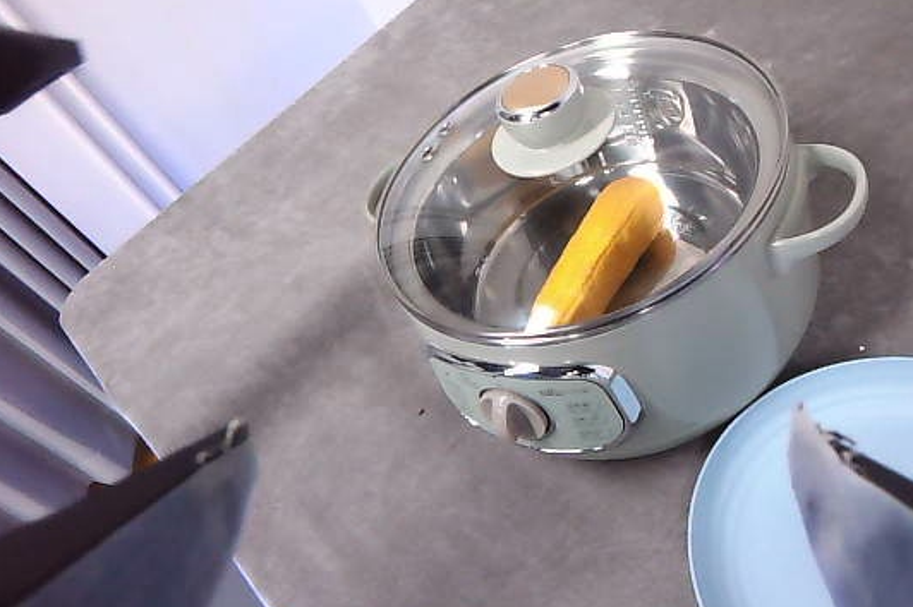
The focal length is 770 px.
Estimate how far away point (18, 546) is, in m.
0.073
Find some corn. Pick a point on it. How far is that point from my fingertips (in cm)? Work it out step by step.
Where the fingertips would meet: pixel (527, 443), depth ≈ 13.4 cm
Corn: pixel (623, 220), depth ≈ 46.2 cm
Forward = object depth − fingertip depth = 46.2 − 13.4 = 32.8 cm
Right of the fingertips ≈ 5.7 cm
Down from the fingertips ≈ -7.0 cm
Total distance = √(forward² + right² + down²) = √(32.8² + 5.7² + (-7.0)²) = 34.0 cm
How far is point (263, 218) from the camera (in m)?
0.770
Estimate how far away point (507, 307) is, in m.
0.508
